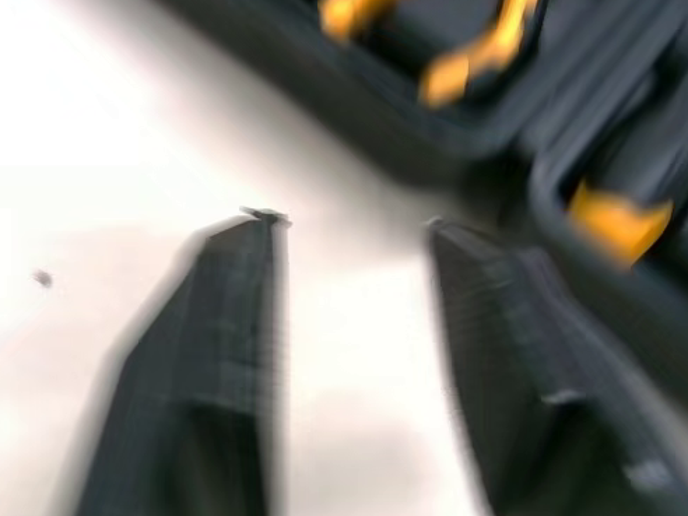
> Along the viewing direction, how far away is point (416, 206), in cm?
Somewhere near 14.9 cm.
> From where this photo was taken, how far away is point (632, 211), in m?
It's roughly 0.137 m from the lens.
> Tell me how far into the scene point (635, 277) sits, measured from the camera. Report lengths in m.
I'd say 0.128 m.
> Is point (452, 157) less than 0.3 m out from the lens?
Yep.
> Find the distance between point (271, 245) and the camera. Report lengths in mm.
Somewhere near 76 mm.
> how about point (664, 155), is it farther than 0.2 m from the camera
Nope.
